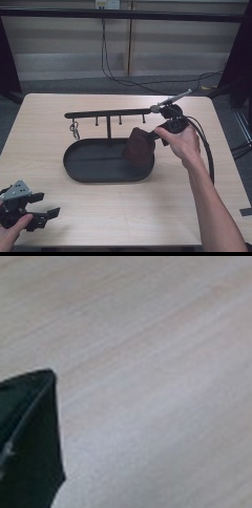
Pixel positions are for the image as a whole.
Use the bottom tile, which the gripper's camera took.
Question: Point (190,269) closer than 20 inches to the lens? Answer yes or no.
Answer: yes

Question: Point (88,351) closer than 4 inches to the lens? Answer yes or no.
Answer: no

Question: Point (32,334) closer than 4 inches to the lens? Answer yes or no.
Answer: no

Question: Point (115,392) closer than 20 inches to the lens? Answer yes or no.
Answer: yes

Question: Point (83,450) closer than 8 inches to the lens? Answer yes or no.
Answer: yes

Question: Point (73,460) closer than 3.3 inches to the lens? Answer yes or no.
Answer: no

